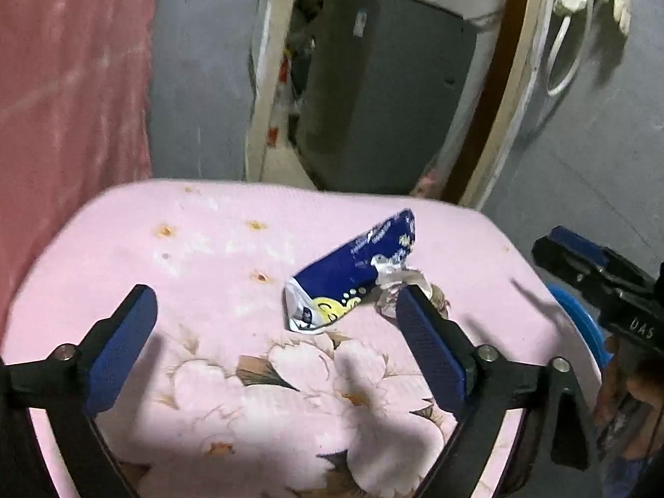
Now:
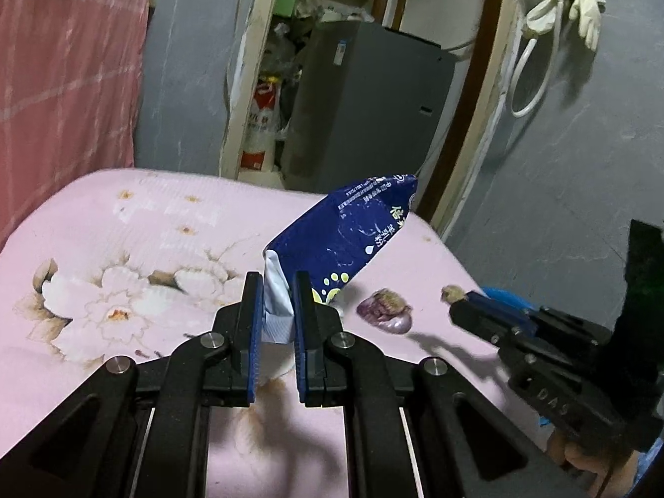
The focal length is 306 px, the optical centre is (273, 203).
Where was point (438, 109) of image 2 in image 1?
[461, 81]
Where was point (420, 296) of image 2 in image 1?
[517, 324]
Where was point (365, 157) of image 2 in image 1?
[389, 133]
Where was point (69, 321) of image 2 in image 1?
[147, 468]
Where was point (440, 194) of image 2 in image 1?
[470, 173]
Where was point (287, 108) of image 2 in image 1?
[299, 80]
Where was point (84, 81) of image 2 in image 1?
[85, 70]
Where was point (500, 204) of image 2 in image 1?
[531, 184]
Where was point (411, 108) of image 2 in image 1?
[434, 81]
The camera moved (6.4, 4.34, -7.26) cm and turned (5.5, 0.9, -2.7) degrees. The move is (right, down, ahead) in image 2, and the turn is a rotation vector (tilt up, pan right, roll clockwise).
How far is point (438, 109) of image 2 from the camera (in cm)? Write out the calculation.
Match in image 1: (461, 81)
Lens distortion: too large to triangulate
Depth ≈ 112.1 cm
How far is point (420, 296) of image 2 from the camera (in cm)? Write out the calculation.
Match in image 1: (517, 324)
Lens distortion: too large to triangulate
Depth ≈ 24.3 cm
